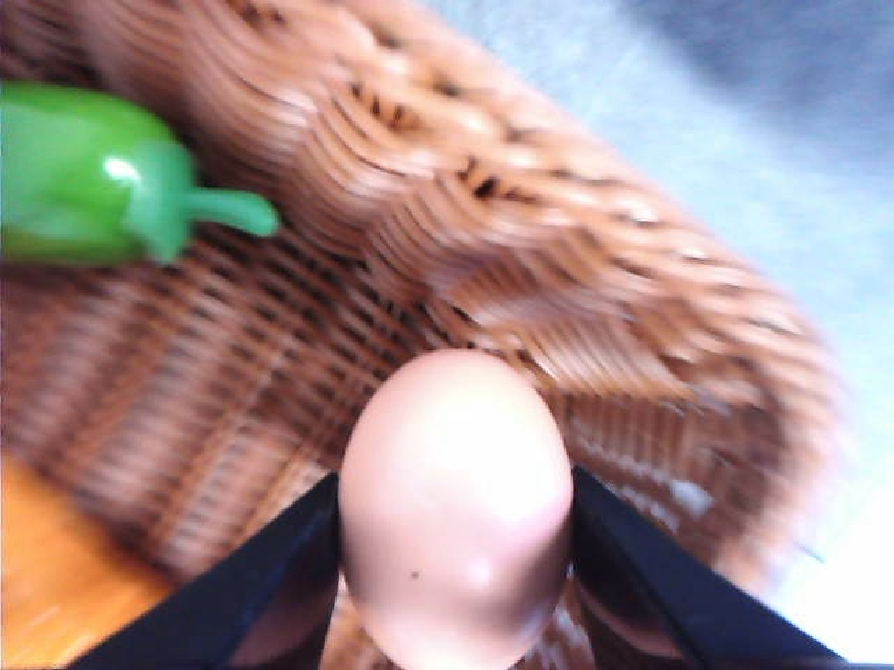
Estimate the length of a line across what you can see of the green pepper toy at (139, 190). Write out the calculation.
Actual span ~ 2.6 cm
Endpoints: (139, 108), (139, 258)
Span in pixels = 258 - 108 = 150 px
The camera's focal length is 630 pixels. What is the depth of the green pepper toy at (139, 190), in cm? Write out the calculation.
Depth = focal length * actual span / span in pixels = 630 * 2.6 / 150 = 10.9 cm
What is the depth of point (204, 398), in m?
0.15
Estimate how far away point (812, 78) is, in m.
0.17
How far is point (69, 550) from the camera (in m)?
0.12
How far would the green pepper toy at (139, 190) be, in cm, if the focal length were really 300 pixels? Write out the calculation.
Depth = focal length * actual span / span in pixels = 300 * 2.6 / 150 = 5.2 cm
